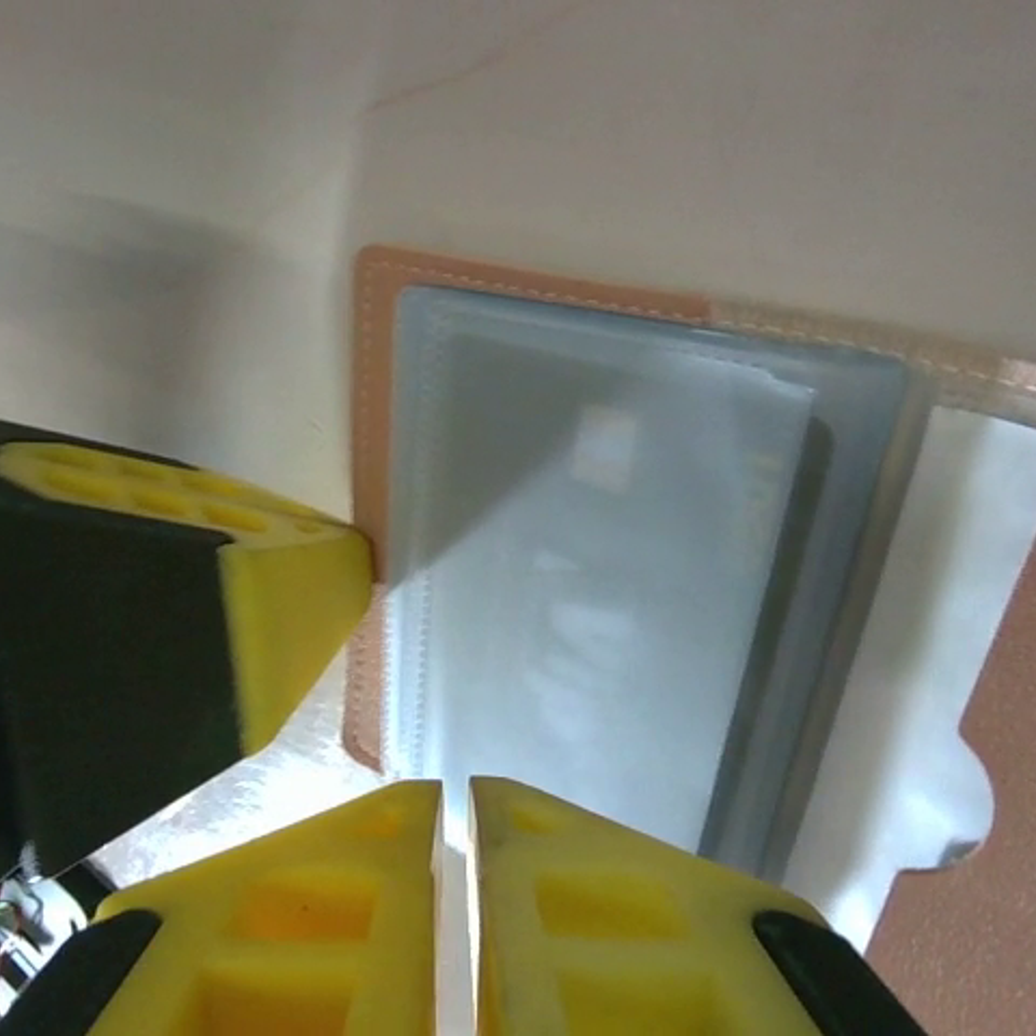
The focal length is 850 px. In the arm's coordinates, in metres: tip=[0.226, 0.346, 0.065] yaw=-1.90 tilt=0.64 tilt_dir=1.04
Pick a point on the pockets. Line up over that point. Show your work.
Pockets: at (622, 583)
Going straight down, the gripper lands at: (609, 682)
Error right in the picture ≈ 0.001 m
Error up in the picture ≈ 0.015 m
Picture right, in the arm's axes = (cos(yaw), sin(yaw)) = (cos(-1.90), sin(-1.90)) = (-0.323, -0.946)
Picture up, in the arm's axes = (-sin(yaw), cos(yaw)) = (0.946, -0.323)
Move = error right · picture right + error up · picture up = 0.001 · (-0.323, -0.946) + 0.015 · (0.946, -0.323) = (0.014, -0.006) m
Target = tip + move = (0.226, 0.346) + (0.014, -0.006) = (0.240, 0.340) m
Length of the move = √(0.014² + (-0.006)²) = 0.015 m
Already lined up (within 0.02 m)? 0.015 < 0.02, so yes
